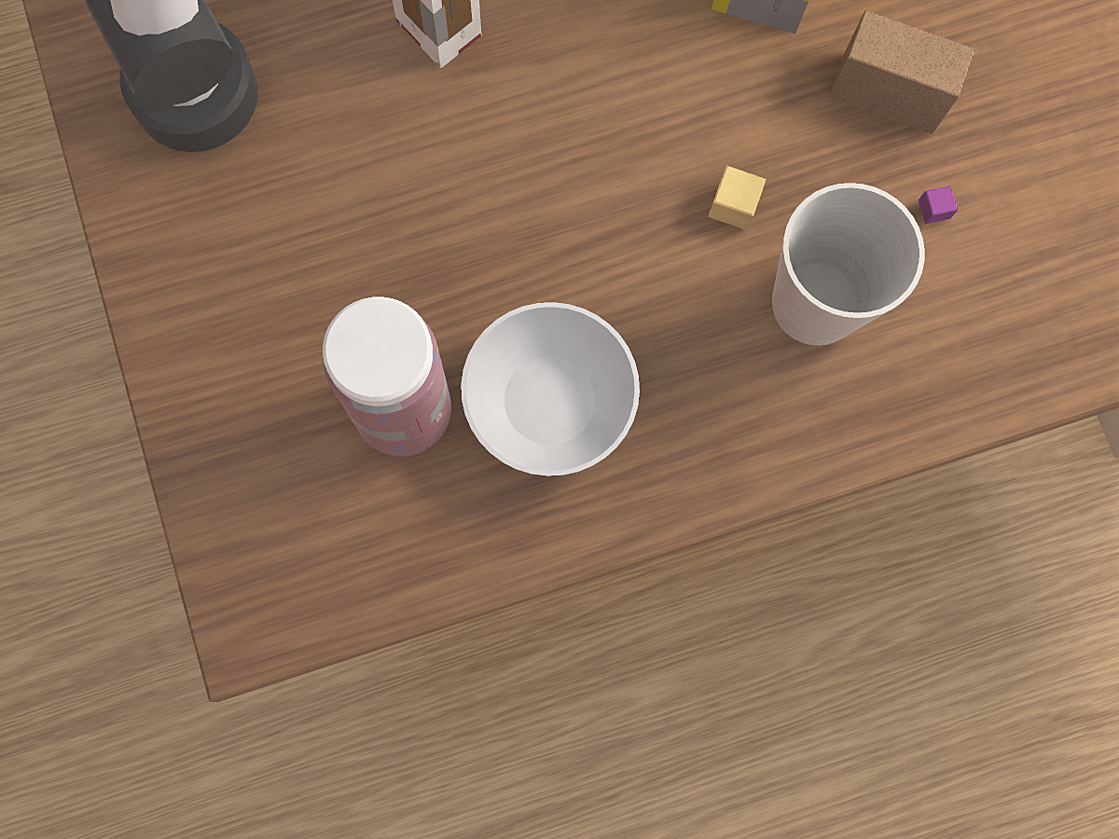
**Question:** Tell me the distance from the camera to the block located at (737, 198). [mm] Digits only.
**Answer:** 839

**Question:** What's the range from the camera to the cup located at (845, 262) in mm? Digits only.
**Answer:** 841

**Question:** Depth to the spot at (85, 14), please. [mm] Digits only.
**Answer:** 884

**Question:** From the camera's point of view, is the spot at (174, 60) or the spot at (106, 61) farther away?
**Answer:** spot at (106, 61)

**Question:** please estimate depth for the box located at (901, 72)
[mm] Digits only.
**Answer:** 828

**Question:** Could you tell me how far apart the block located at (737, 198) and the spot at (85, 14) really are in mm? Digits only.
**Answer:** 453

